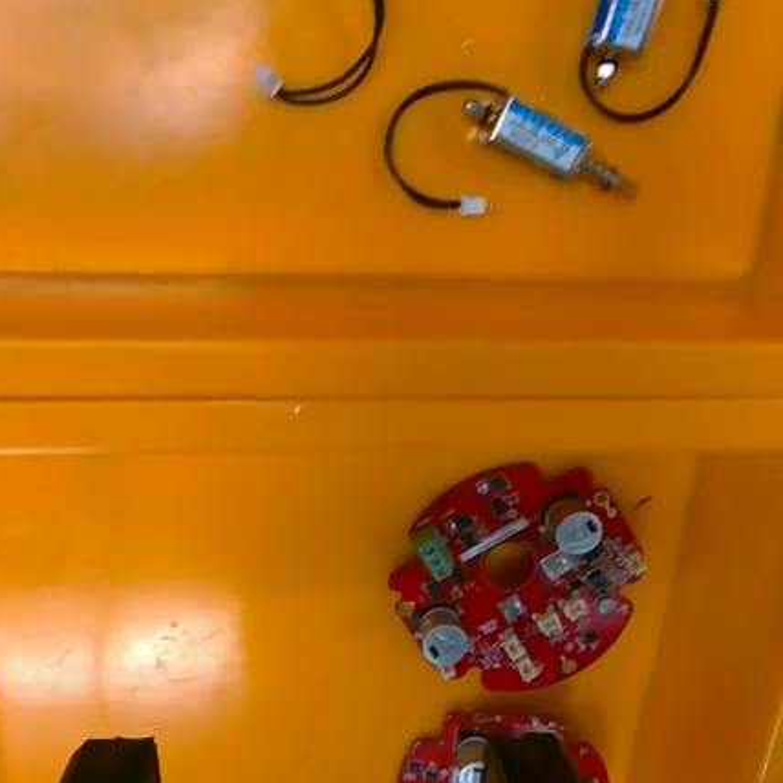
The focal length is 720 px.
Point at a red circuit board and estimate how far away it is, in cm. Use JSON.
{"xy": [516, 577], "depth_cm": 27.7}
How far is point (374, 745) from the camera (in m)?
0.31
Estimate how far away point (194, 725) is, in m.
0.30
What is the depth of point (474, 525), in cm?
26.8
